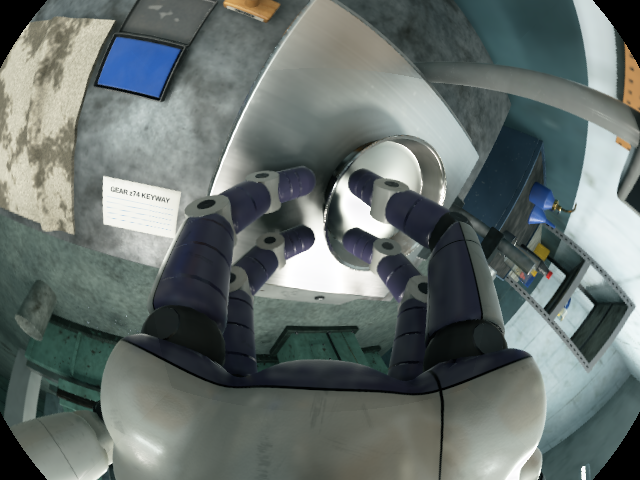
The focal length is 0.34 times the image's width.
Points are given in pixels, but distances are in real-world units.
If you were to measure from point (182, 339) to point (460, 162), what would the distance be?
34.9 centimetres

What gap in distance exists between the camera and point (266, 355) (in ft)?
7.11

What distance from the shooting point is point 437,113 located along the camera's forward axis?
201mm

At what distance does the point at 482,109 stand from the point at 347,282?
490 millimetres

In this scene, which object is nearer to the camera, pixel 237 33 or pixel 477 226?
pixel 237 33

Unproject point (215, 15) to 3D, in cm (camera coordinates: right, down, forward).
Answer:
(-12.2, -26.3, 13.7)

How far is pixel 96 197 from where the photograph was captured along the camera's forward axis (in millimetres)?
191

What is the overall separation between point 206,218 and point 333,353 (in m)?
2.21

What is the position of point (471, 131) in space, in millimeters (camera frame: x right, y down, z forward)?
(338, -242, 364)

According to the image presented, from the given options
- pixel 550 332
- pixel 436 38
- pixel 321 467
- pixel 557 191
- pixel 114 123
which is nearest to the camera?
pixel 321 467

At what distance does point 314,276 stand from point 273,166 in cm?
14.9

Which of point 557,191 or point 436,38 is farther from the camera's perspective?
point 557,191

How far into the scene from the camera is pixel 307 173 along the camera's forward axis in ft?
0.56

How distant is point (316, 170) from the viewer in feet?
0.65

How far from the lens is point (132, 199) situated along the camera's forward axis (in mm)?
220

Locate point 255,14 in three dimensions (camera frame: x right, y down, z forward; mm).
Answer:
(-73, -255, 145)

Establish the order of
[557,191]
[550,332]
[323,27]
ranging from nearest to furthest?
[323,27] → [557,191] → [550,332]

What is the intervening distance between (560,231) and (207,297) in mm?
1532

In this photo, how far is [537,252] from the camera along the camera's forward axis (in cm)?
108.4

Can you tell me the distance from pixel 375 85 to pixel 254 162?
0.13 meters

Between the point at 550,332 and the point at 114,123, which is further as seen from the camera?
the point at 550,332

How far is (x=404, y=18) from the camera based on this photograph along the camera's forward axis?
0.20m

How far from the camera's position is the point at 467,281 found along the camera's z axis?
6.6 centimetres
